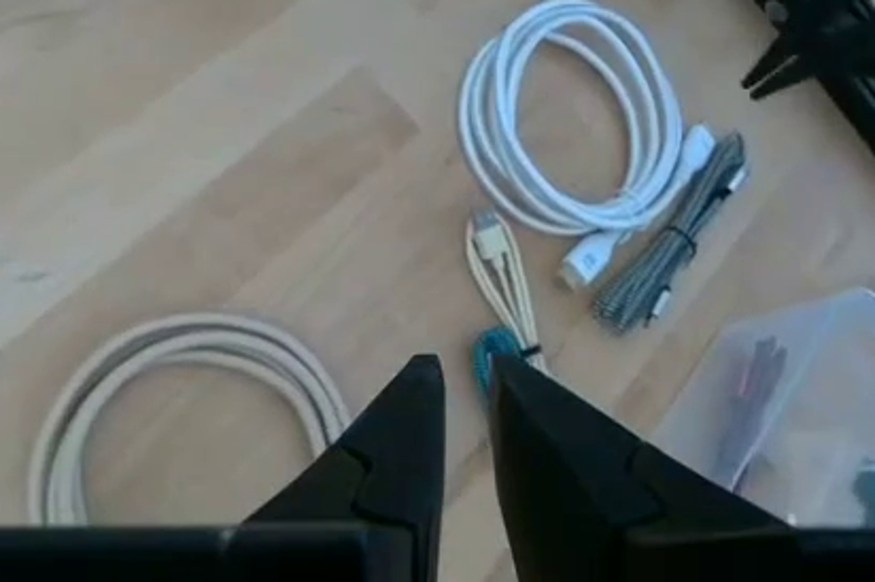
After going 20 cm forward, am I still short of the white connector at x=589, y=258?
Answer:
yep
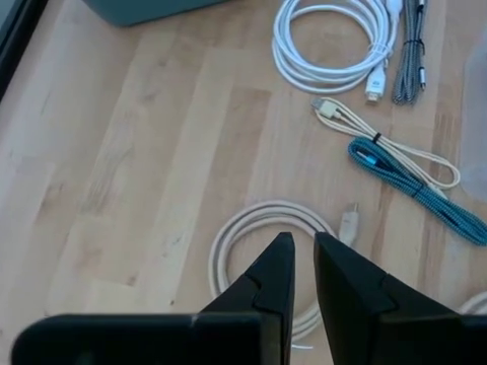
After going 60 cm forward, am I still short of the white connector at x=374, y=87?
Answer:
nope
